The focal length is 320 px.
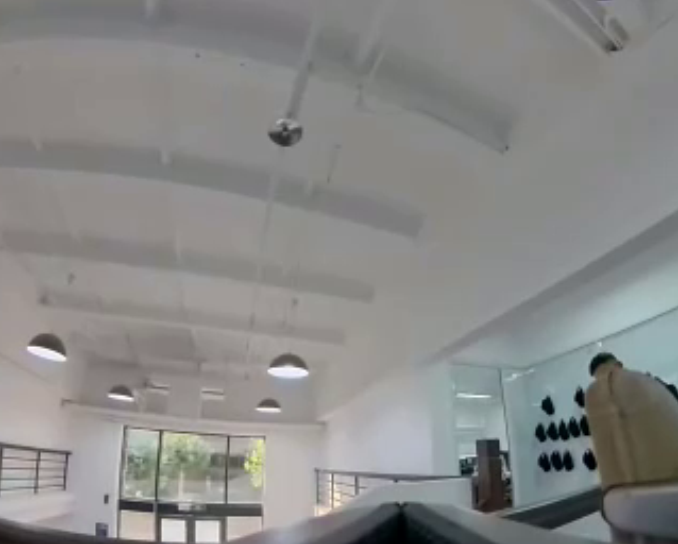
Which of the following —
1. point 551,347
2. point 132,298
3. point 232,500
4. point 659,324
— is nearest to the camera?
point 659,324

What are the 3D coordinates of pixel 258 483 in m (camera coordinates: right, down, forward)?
(-1.911, 4.373, 5.920)

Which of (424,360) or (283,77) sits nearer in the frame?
(283,77)

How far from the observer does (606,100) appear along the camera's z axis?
167.2cm

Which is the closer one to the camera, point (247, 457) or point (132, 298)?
point (132, 298)

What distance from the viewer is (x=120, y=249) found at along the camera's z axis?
415.1 cm

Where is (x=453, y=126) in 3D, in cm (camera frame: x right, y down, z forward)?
(87.2, -121.0, 247.0)

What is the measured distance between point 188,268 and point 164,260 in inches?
13.55

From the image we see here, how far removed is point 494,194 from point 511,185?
21.4 centimetres

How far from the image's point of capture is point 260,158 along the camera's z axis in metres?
3.178

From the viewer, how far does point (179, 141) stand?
3.008 metres

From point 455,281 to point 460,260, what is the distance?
21.2cm

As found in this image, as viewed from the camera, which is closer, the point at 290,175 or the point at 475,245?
the point at 475,245

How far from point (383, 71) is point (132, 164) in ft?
8.361

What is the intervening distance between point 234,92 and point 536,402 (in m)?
4.921

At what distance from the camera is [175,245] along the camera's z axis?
13.801 feet

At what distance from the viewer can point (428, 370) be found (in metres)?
3.603

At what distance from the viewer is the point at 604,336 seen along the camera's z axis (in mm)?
2940

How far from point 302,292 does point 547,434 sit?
13.074 feet

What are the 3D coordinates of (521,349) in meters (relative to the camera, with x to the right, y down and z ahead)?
(2.556, 1.019, 3.928)

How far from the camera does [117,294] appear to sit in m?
4.854

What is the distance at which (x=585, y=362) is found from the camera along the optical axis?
10.163 ft

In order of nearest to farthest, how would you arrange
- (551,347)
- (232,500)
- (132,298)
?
(551,347), (132,298), (232,500)
